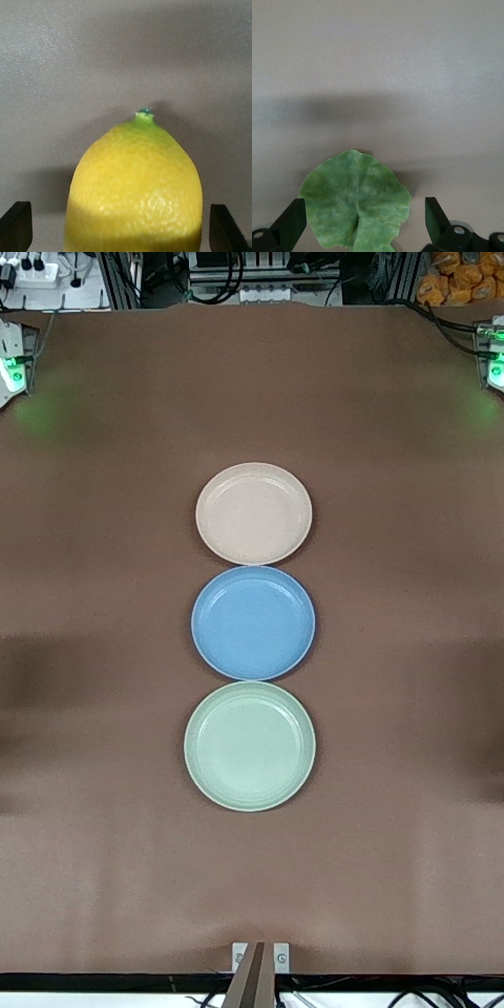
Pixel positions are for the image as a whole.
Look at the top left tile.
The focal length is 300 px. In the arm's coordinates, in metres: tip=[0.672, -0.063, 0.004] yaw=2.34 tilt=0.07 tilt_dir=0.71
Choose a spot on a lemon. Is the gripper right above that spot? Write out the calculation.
Lemon: at (134, 210)
Going straight down, the gripper lands at: (121, 219)
Gap right in the image ≈ 0.008 m
Gap up in the image ≈ 0.028 m
Image right, in the arm's axes = (cos(yaw), sin(yaw)) = (cos(2.34), sin(2.34)) = (-0.696, 0.718)
Image up, in the arm's axes = (-sin(yaw), cos(yaw)) = (-0.718, -0.696)
Move = gap right × image right + gap up × image up = 0.008 × (-0.696, 0.718) + 0.028 × (-0.718, -0.696) = (-0.026, -0.014) m
New position = tip + move = (0.672, -0.063) + (-0.026, -0.014) = (0.646, -0.077) m
Distance to move = √((-0.026)² + (-0.014)²) = 0.030 m
Lined up (within 0.02 m)? 0.030 ≥ 0.02, so no
